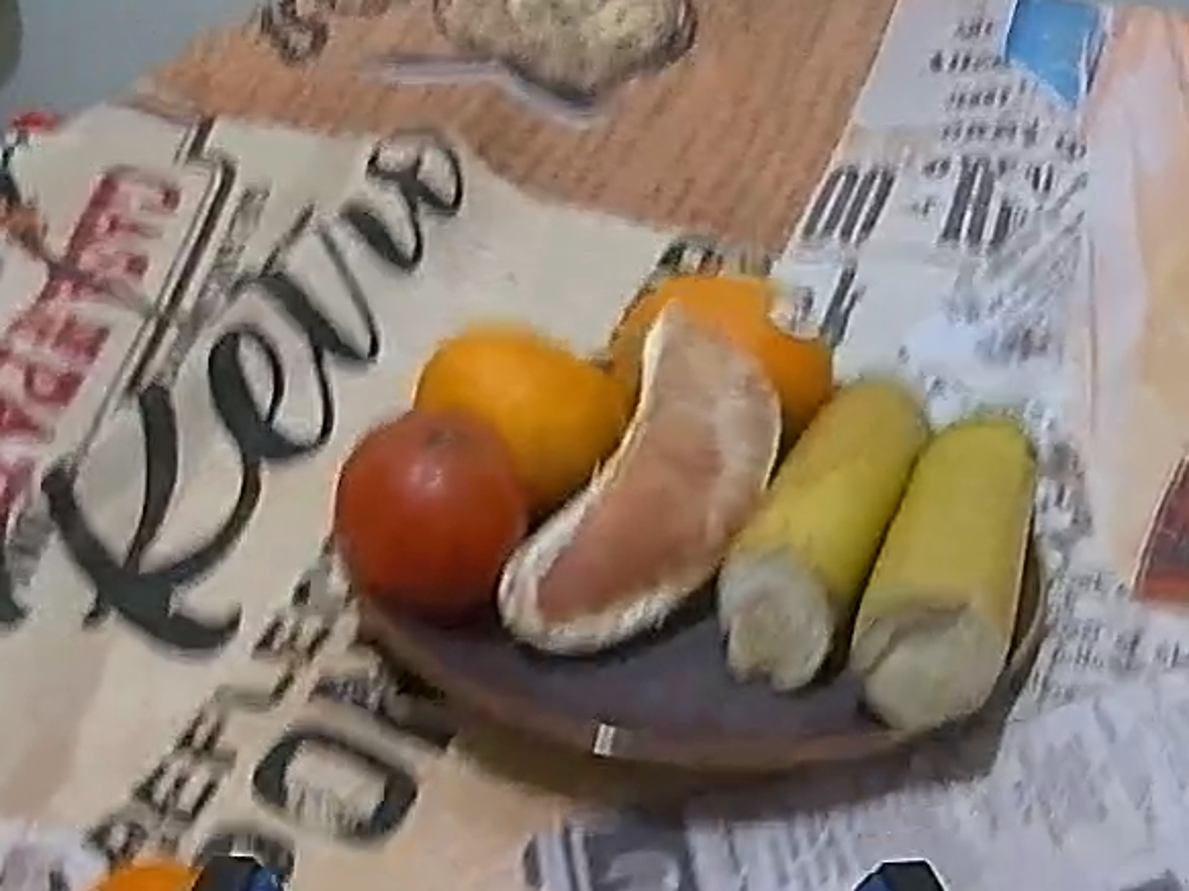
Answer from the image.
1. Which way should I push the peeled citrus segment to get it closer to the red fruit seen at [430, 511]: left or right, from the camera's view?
Left.
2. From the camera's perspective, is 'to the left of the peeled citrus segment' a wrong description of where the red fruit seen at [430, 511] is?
No.
